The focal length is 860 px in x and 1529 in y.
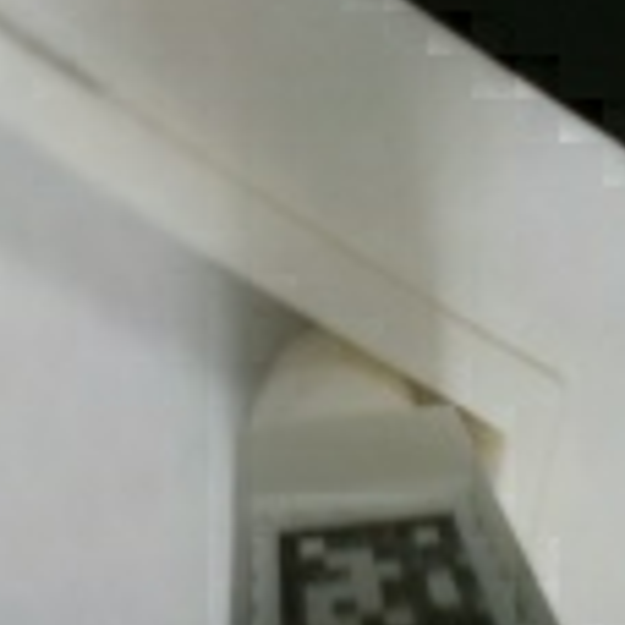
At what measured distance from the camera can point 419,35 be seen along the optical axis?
11.9 cm

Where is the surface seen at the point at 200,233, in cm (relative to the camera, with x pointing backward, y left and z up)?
(-12.0, 1.5, 0.6)

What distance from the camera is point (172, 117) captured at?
4.67 inches

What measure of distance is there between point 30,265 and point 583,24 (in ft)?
0.312

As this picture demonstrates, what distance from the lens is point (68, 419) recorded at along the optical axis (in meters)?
0.147

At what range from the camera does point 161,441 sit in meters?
0.148

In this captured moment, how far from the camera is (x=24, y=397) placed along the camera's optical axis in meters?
0.146

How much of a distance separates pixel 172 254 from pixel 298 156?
3.4cm

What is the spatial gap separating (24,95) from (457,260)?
0.197ft

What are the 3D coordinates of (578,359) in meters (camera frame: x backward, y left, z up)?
(-0.124, -0.039, -0.004)

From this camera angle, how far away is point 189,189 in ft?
0.393

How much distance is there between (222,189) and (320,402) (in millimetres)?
24

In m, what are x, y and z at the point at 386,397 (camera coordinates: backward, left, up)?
(-0.126, -0.011, -0.007)

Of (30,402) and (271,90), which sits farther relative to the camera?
(30,402)

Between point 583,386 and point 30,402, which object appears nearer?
point 583,386

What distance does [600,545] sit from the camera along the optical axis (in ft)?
0.415

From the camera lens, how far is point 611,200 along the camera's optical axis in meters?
0.123

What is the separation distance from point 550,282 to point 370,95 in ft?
0.099

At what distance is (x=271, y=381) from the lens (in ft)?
0.469

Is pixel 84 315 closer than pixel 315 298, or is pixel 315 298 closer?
pixel 315 298
